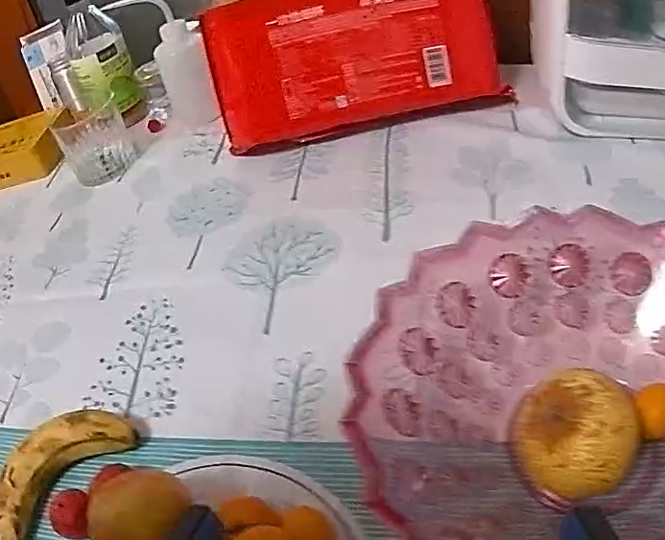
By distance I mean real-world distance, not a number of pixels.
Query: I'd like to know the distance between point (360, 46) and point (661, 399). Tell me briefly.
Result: Looks like 41.5 cm.
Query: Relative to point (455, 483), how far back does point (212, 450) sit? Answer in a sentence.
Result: Point (212, 450) is farther by 7.6 cm.
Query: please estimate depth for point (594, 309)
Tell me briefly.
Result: Approximately 36.3 cm.
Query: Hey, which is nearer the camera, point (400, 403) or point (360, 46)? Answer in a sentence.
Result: Point (400, 403) is nearer.
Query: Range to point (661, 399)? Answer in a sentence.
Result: Its depth is about 29.8 cm.
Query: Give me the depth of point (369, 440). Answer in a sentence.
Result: Its depth is about 28.1 cm.
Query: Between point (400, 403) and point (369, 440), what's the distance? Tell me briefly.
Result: Approximately 4.0 cm.
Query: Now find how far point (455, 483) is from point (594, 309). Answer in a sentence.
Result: They're about 15.8 cm apart.
